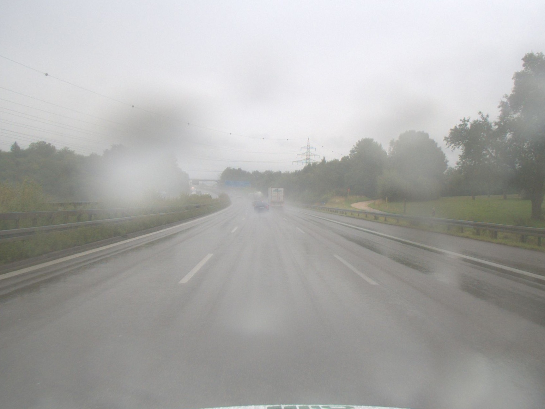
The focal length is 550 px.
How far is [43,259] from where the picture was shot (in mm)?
14820

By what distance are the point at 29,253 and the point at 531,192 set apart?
58075 millimetres

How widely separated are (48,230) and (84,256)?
52.6 inches

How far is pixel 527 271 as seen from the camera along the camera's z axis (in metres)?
13.0

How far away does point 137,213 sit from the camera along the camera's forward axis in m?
28.7

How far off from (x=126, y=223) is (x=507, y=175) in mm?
50321

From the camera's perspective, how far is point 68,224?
18665mm

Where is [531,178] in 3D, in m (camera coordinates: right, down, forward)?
(28.91, -2.73, 60.94)

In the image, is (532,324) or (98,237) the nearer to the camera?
(532,324)

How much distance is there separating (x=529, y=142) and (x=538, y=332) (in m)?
52.8

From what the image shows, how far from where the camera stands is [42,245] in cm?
1512

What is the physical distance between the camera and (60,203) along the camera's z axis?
19.1 metres

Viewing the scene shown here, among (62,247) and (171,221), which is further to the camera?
(171,221)

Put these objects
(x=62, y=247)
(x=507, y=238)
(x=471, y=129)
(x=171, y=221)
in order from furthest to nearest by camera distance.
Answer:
(x=471, y=129) > (x=171, y=221) > (x=507, y=238) > (x=62, y=247)

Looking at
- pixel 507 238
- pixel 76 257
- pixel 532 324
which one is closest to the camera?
pixel 532 324

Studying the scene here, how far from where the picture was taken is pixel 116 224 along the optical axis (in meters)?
22.8

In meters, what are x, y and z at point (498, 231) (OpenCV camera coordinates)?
(10.11, 1.13, 24.42)

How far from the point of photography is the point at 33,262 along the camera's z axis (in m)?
13.9

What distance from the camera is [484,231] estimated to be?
2587 cm

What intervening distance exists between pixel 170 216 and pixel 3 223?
2153 centimetres

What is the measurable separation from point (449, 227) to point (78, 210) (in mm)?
19134

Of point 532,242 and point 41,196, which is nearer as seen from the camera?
point 41,196

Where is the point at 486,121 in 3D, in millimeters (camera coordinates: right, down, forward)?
(25153, -9290, 64026)
